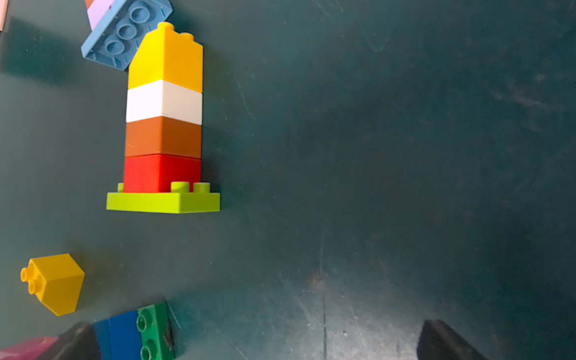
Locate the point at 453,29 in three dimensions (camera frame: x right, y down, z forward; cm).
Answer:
(6.6, -5.7, 14.0)

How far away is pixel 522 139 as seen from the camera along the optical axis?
12.8 centimetres

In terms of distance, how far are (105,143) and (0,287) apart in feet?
0.713

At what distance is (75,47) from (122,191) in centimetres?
18.8

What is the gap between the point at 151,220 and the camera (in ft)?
0.717

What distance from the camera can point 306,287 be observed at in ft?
0.537

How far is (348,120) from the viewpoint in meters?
0.158

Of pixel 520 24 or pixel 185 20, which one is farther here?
pixel 185 20

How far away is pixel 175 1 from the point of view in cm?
22.1

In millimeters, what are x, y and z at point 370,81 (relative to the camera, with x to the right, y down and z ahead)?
(37, -42, 154)

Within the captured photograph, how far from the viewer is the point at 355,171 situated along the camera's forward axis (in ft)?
0.511

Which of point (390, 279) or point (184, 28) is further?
point (184, 28)

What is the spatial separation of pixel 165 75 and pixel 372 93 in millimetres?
112

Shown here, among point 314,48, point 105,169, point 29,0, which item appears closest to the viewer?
point 314,48

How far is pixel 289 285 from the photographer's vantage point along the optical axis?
0.552 ft

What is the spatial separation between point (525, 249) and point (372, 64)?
8.8cm

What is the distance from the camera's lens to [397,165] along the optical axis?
148 mm

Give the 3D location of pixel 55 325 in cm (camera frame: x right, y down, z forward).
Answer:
(-19.8, 11.5, 26.7)

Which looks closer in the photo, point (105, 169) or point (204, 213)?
point (204, 213)

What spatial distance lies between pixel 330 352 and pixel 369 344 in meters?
0.018

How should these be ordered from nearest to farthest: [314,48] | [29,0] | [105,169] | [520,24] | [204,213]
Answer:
[520,24], [314,48], [204,213], [105,169], [29,0]

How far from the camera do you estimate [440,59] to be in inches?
5.57

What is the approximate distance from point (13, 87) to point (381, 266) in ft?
1.426
